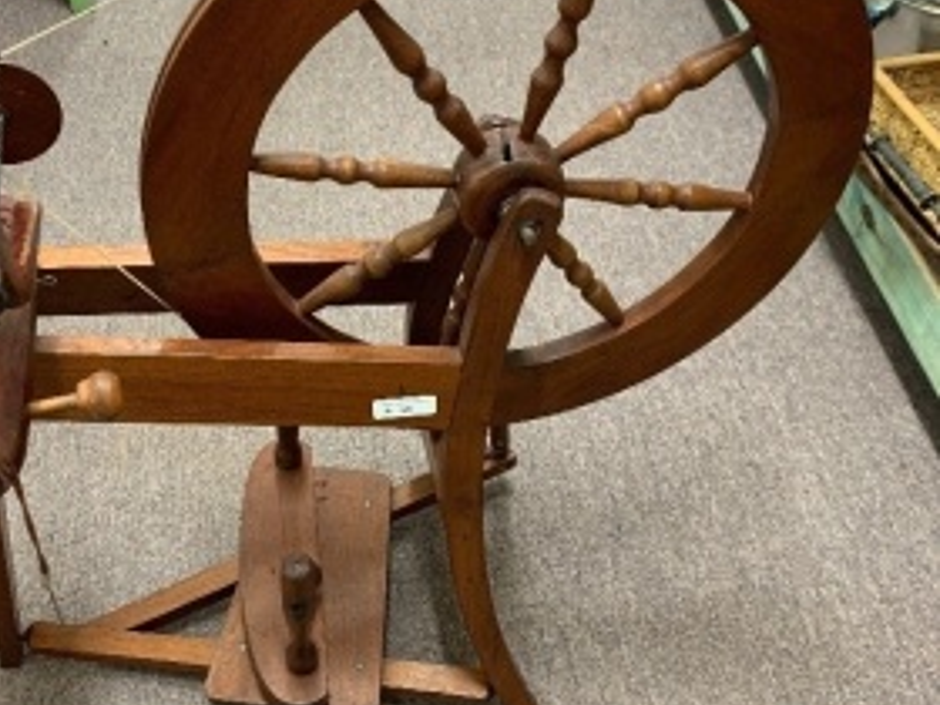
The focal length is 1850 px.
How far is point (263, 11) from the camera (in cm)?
128.7
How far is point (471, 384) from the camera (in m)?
1.489
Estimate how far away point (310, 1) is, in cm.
129.0
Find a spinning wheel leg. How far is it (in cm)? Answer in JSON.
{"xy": [478, 434], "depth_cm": 153.0}
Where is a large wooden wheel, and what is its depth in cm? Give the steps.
Position in the image: (518, 152)
Edges: (149, 146), (861, 25)
Size in the image = √((861 - 149)² + (146 - 25)²) = 722 px
True size ≈ 51.7 cm
Distance from the camera = focal length · true size / size in the image = 1850 · 51.7 / 722 = 132.5 cm
